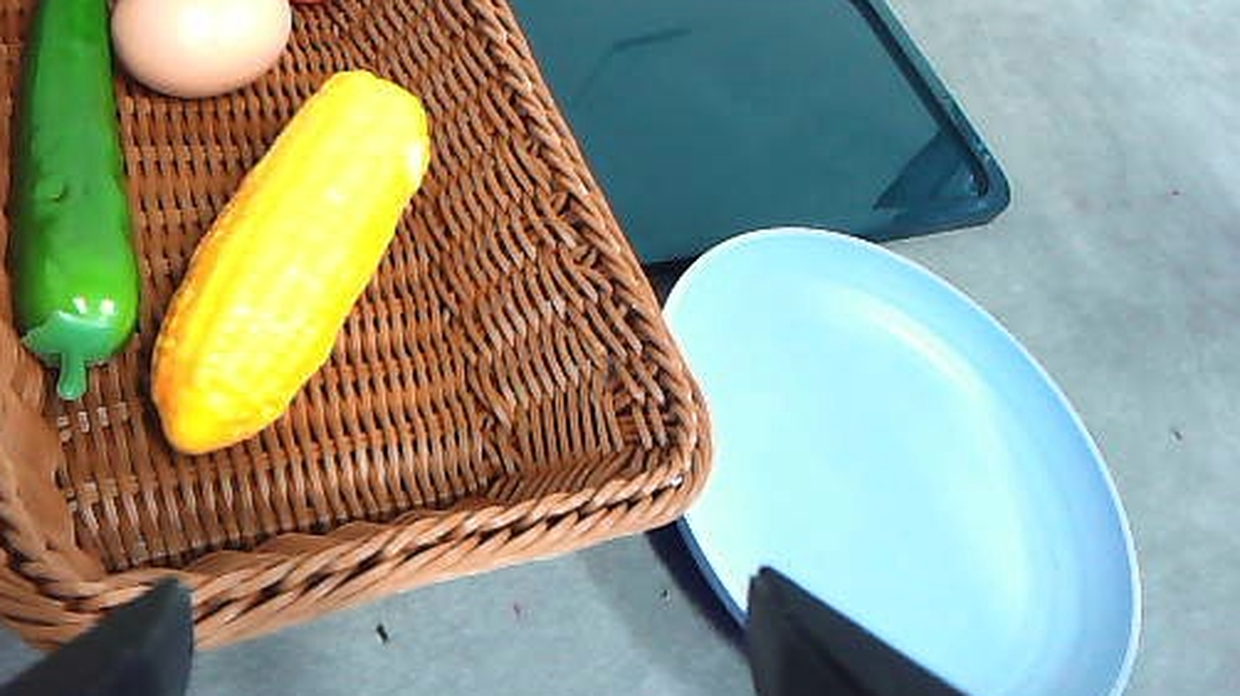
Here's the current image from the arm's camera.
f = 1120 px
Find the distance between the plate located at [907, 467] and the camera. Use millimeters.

432 millimeters

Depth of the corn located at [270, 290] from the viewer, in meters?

0.298 meters

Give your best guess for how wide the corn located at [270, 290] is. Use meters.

0.044 meters

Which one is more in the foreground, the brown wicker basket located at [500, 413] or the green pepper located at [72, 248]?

the green pepper

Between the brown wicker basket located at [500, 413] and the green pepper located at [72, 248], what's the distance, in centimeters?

13.7 centimeters

